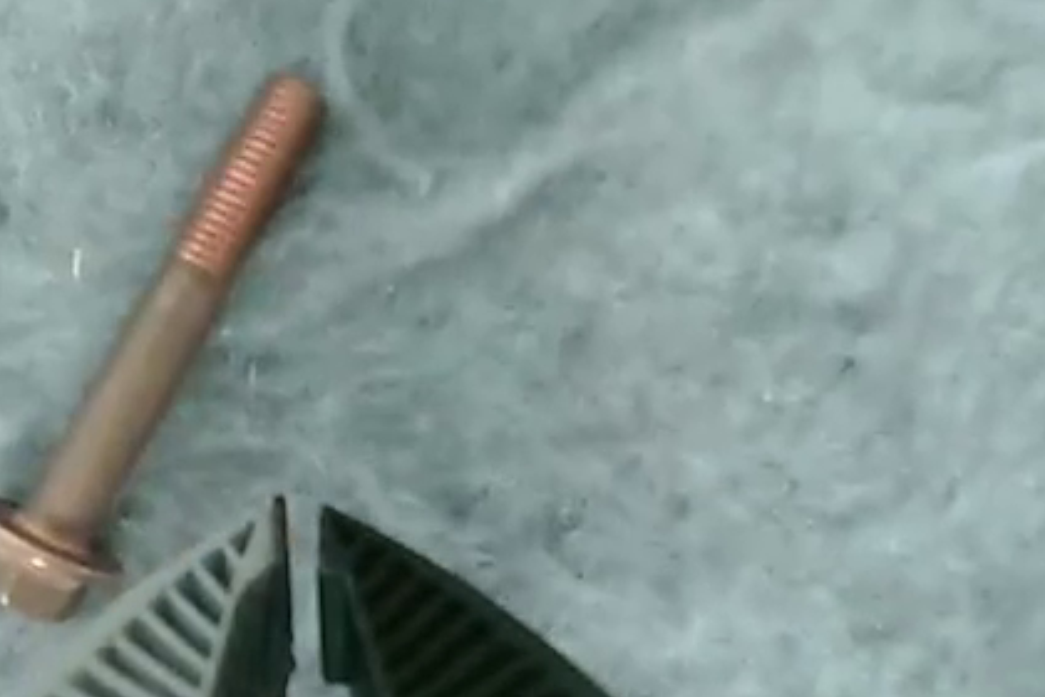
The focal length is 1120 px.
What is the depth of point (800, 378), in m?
0.150
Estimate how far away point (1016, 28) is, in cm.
14.5
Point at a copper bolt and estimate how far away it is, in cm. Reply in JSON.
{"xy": [43, 551], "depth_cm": 14.6}
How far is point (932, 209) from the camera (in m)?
0.148
